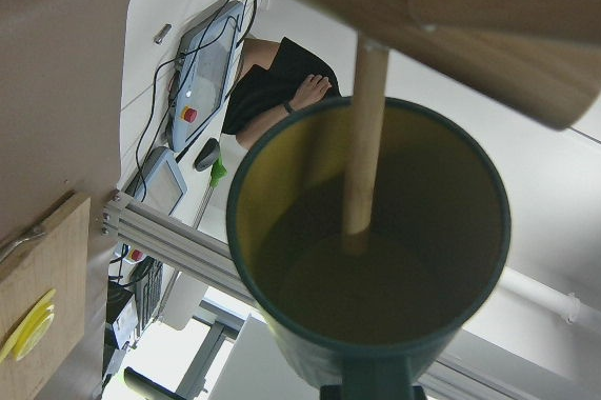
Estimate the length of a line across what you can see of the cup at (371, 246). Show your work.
True size ≈ 7.4 cm
Opposite edges: (246, 155), (469, 317)
Size in pixels = √((469 − 246)² + (317 − 155)²) = 276 px
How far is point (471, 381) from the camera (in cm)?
64.4
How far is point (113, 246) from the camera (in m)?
0.728
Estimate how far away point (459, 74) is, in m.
0.114
